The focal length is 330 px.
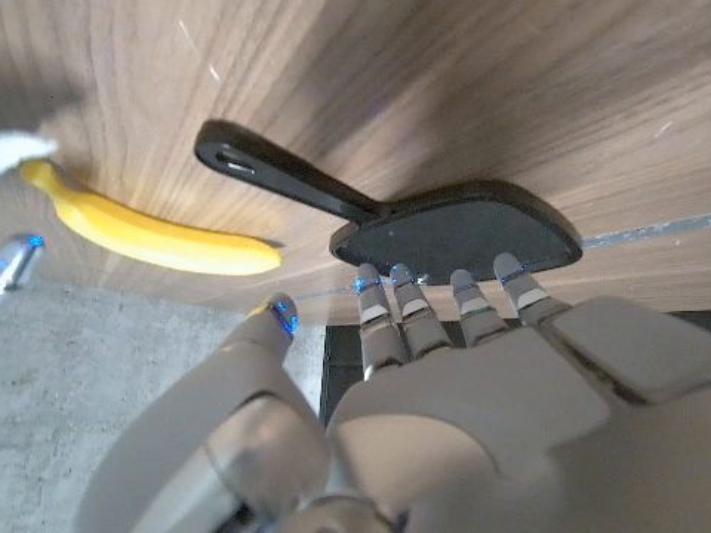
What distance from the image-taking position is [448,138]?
15.9 centimetres

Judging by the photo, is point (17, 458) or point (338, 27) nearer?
point (338, 27)

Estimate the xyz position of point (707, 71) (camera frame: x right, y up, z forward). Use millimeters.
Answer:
(123, 63, 104)

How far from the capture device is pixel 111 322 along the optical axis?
0.808m

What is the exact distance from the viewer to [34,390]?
747 mm

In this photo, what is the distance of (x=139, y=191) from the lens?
0.273 meters

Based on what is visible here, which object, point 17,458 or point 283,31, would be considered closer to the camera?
point 283,31

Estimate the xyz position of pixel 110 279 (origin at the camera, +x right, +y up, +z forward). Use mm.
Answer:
(-456, -23, 675)

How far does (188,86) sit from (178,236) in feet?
0.599

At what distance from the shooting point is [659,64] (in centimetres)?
10.6

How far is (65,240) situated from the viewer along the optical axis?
0.450 meters

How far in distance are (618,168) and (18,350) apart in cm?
102.9

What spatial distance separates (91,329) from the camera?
0.793 metres

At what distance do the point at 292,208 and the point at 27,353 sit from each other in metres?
0.824

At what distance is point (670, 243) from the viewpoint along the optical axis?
0.215m

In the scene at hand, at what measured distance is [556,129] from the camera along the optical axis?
141 mm

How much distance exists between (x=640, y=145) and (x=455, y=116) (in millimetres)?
87

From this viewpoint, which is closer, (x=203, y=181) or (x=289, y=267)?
(x=203, y=181)

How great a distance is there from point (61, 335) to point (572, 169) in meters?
0.974

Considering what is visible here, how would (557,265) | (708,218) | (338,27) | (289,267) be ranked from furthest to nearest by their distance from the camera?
1. (289,267)
2. (557,265)
3. (708,218)
4. (338,27)

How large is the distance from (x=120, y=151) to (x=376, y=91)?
0.172 m

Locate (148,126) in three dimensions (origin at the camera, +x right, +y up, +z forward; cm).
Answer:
(-11.0, 6.9, 19.3)

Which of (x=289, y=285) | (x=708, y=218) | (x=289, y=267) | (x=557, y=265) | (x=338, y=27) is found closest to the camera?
(x=338, y=27)
